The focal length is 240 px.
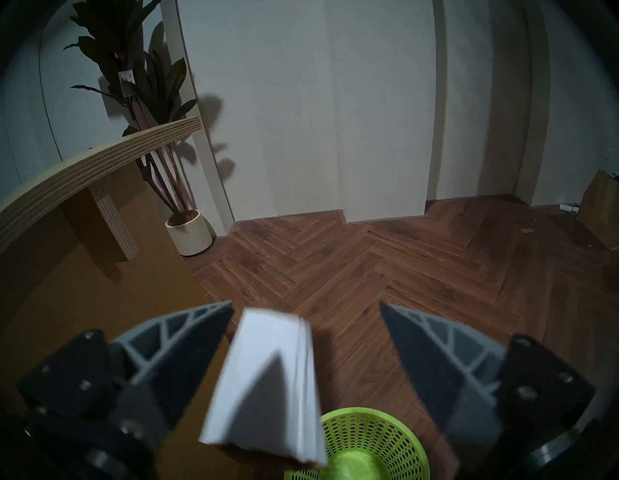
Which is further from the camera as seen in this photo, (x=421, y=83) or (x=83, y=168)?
(x=421, y=83)

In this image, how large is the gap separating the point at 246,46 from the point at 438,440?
1810 mm

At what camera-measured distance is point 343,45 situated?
3.198ft

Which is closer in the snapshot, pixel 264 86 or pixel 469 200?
pixel 264 86

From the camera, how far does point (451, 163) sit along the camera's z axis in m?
1.430

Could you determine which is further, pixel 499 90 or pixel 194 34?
pixel 499 90

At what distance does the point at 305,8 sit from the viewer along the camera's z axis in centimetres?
101.1

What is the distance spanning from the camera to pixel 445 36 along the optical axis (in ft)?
3.407

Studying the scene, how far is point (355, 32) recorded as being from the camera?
3.082ft

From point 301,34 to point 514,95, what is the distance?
1.333m

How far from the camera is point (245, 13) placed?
1027 millimetres

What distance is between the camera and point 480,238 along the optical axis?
3.767ft

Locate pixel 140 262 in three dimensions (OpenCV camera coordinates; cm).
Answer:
(-21.2, 2.9, 28.1)

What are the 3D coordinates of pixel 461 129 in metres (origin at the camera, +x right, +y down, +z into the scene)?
(0.950, -0.675, 1.308)

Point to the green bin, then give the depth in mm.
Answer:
[368, 445], 461 mm

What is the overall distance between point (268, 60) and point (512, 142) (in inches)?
63.23

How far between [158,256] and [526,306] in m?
1.183

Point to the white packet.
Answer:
[268,385]

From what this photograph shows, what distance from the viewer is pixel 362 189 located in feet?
4.460
